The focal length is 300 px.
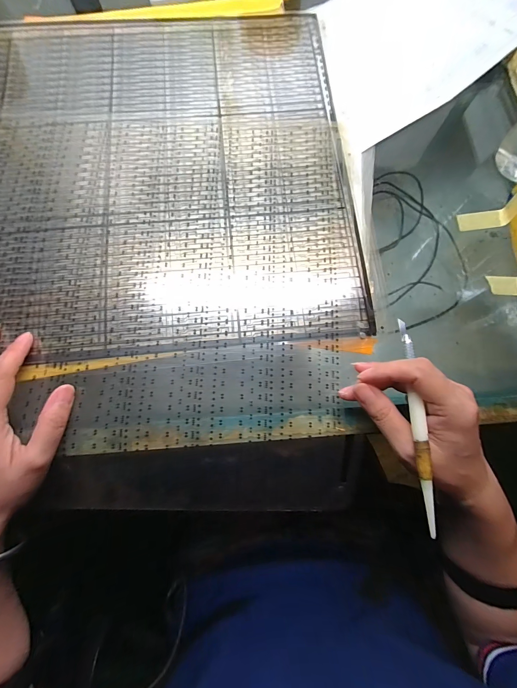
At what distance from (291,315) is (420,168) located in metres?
0.78

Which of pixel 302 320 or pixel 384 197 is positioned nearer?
pixel 302 320

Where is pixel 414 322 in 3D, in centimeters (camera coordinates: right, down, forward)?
(24.4, -3.4, 46.5)

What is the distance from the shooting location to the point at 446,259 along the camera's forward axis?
0.49 m

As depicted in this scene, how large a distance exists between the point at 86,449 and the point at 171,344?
0.11 meters

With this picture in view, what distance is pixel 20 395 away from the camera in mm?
255

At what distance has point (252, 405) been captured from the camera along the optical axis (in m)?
0.26

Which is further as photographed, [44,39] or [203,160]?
[44,39]

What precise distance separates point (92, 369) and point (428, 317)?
467mm

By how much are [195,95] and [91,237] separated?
0.21 m

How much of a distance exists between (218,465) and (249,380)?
234 mm

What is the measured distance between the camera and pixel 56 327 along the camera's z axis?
273mm

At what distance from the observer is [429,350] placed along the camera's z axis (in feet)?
1.51

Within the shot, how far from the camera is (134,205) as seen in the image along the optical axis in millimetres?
304

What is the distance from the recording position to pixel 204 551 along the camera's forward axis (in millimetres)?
422

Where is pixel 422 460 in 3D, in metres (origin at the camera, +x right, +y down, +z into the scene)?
(0.114, 0.081, 0.206)

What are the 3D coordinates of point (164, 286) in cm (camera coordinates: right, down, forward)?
(-8.9, -5.5, 28.2)

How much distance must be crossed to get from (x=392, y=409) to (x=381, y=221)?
1.312ft

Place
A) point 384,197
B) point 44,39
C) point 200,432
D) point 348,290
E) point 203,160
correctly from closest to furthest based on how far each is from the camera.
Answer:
1. point 200,432
2. point 348,290
3. point 203,160
4. point 44,39
5. point 384,197

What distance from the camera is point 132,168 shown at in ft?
1.04

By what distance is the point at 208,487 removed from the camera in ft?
1.40

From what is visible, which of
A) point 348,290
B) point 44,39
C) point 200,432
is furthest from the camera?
point 44,39

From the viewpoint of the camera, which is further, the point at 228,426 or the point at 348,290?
the point at 348,290
